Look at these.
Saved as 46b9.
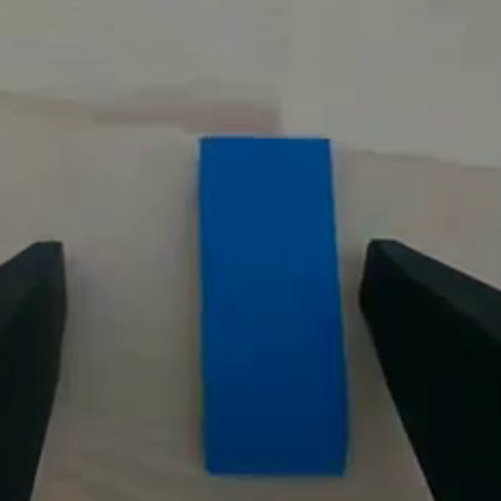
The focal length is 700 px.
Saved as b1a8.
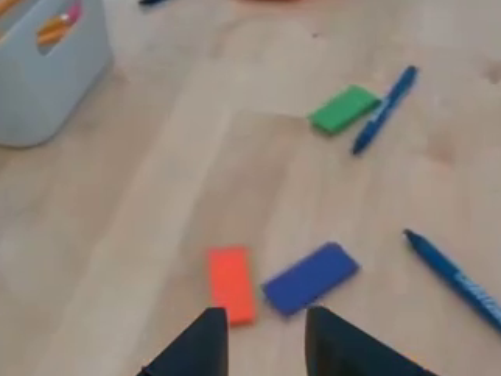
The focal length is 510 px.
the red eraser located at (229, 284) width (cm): 2
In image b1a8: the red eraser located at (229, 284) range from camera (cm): 26
